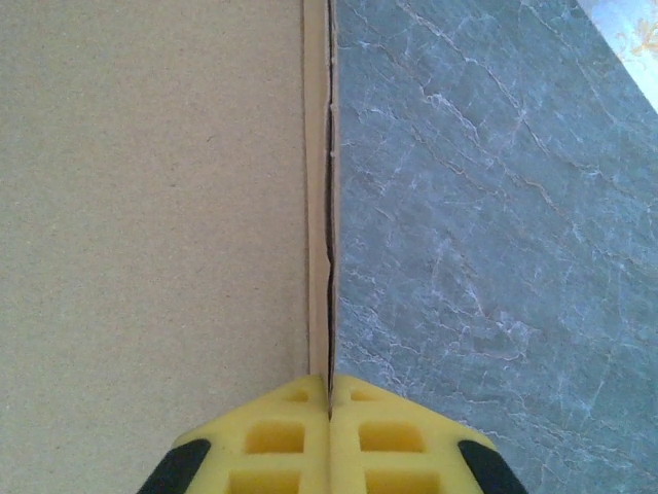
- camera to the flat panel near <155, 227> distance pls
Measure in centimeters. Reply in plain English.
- Measured from the camera, the flat panel near <155, 227> is 15.5 cm away.
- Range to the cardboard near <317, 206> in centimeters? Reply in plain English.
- Seen from the camera, the cardboard near <317, 206> lies at a depth of 17.1 cm.
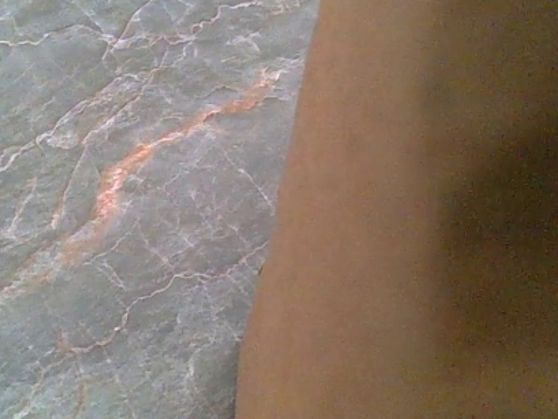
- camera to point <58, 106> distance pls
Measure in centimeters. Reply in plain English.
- Measured from the camera, point <58, 106> is 18.9 cm away.
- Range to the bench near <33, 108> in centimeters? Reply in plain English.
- Seen from the camera, the bench near <33, 108> lies at a depth of 18.6 cm.
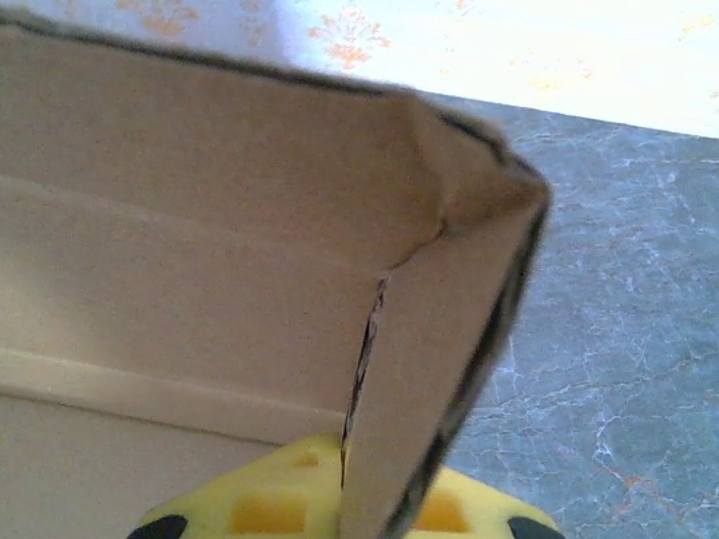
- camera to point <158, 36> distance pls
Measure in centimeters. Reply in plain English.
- Measured from the camera, point <158, 36> is 39.0 cm away.
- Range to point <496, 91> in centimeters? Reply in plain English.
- Seen from the camera, point <496, 91> lies at a depth of 39.1 cm.
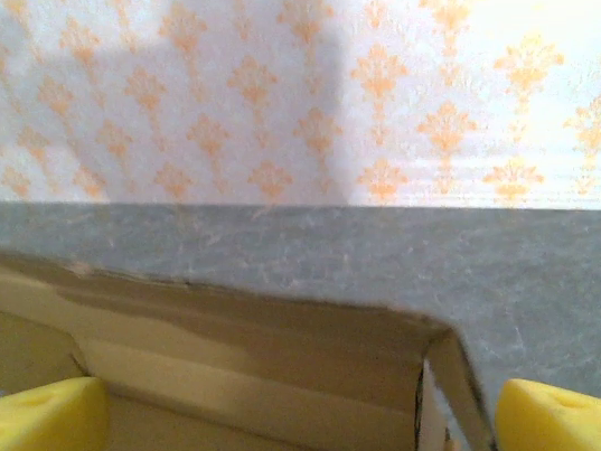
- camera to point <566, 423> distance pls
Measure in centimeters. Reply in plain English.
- Measured from the camera, point <566, 423> is 7.1 cm away.
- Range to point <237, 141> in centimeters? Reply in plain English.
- Seen from the camera, point <237, 141> lies at a depth of 54.6 cm.
